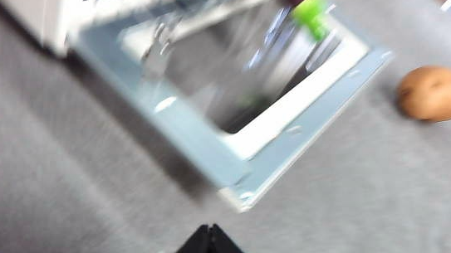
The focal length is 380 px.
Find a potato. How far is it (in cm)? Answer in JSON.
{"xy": [432, 92], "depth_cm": 40.7}
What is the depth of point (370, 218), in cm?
32.8
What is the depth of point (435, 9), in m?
0.672
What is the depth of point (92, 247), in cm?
22.2
